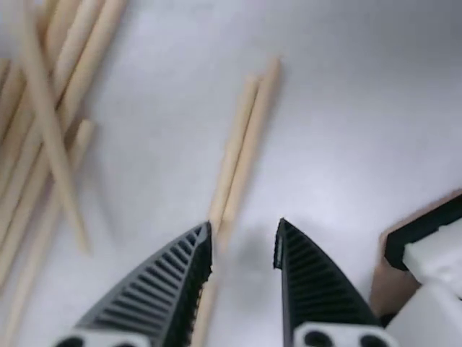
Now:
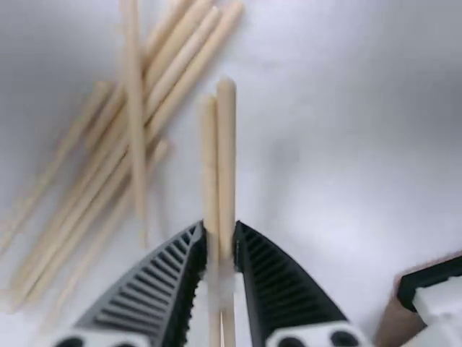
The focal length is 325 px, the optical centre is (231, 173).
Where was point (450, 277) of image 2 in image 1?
[440, 227]
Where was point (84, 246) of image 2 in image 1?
[22, 262]
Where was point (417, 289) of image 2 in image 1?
[406, 245]
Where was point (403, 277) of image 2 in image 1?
[388, 235]
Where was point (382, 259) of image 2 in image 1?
[364, 219]
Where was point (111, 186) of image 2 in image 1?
[35, 187]
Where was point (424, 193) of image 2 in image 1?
[400, 136]
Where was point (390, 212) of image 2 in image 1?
[365, 164]
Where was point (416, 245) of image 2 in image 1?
[399, 197]
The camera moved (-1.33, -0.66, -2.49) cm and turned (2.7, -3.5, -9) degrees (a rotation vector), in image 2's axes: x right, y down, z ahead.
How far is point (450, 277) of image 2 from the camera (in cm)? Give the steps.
Same point in image 1: (440, 227)
Lens distortion: small
Without the rotation = (440, 227) rotated by (-2.7, 3.5, 9) degrees = (459, 281)
Shift in x = 459 - 450 = 9 px, too small to triangulate
Estimated depth ≈ 16.4 cm
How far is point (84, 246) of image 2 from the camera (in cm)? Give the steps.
Same point in image 1: (22, 262)
Lens distortion: small
Without the rotation = (22, 262) rotated by (-2.7, 3.5, 9) degrees = (35, 243)
Shift in x = 35 - 84 = -49 px
Pixels from centre = 35 - 231 = -196 px
Depth = (focal length · move right - pixels from centre · move ahead) / shift = (325 · (-1.33) - (-196) · (-2.49)) / (-49) = (-432.25 - 488.04) / (-49) = -920.29 / (-49) = 18.8 cm
